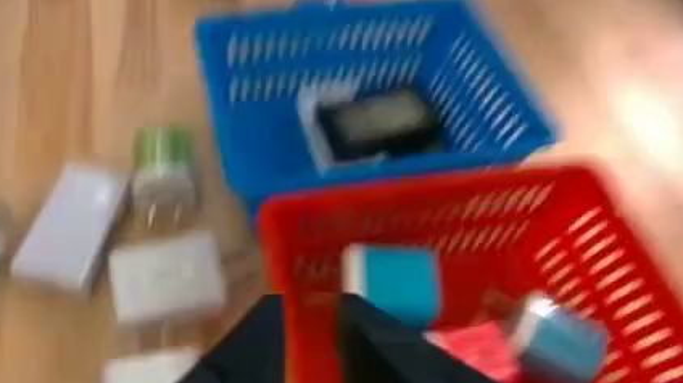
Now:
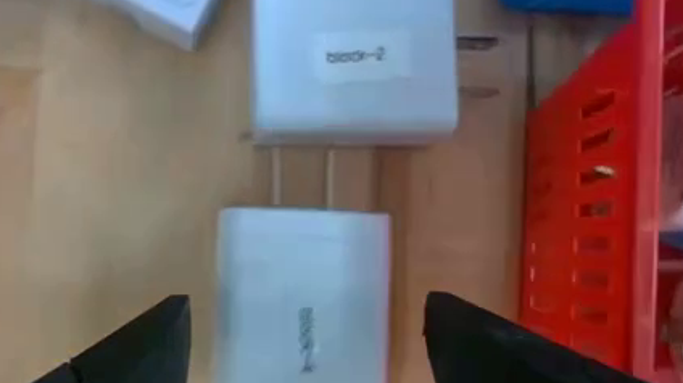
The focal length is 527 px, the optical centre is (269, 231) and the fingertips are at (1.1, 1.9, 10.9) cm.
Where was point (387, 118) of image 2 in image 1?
[185, 299]
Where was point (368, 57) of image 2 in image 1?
[172, 273]
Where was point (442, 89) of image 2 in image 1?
[212, 279]
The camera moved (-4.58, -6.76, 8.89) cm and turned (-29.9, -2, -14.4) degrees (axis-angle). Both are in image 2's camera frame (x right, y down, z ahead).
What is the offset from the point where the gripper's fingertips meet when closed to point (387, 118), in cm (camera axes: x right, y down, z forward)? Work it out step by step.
In image 1: (185, 299)
Lens distortion: small
With the camera's turn undone = (185, 299) rotated by (29.9, 2, 14.4) degrees = (219, -8)
Shift in x = 219 - 387 = -168 px
Pixels from centre = 219 - 269 = -50 px
Depth = (focal length × move right - pixels from centre × move ahead) / shift = (527 × (-4.58) - (-50) × 8.89) / (-168) = (-2413.66 - (-444.5)) / (-168) = -1969.16 / (-168) = 11.7 cm
Right of the camera = (x - centre x) × depth / focal length = (387 - 269) × 11.7 / 527 = 2.6 cm
Down from the camera = (y - centre y) × depth / focal length = (118 - 231) × 11.7 / 527 = -2.5 cm
Offset = (right, down, depth) - fingertips = (2.6, -2.5, 11.7) - (1.1, 1.9, 10.9) = (1.5, -4.4, 0.8) cm
Between the fingers? no
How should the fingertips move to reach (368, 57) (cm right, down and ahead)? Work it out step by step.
In image 1: (172, 273)
Lens distortion: small
With the camera's turn undone = (172, 273) rotated by (29.9, 2, 14.4) degrees = (211, -42)
Shift in x = 211 - 368 = -157 px
Pixels from centre = 211 - 269 = -58 px
Depth = (focal length × move right - pixels from centre × move ahead) / shift = (527 × (-4.58) - (-58) × 8.89) / (-157) = (-2413.66 - (-515.62)) / (-157) = -1898.04 / (-157) = 12.1 cm
Right of the camera = (x - centre x) × depth / focal length = (368 - 269) × 12.1 / 527 = 2.3 cm
Down from the camera = (y - centre y) × depth / focal length = (57 - 231) × 12.1 / 527 = -4.0 cm
Offset = (right, down, depth) - fingertips = (2.3, -4.0, 12.1) - (1.1, 1.9, 10.9) = (1.2, -5.9, 1.2) cm
Between the fingers? no
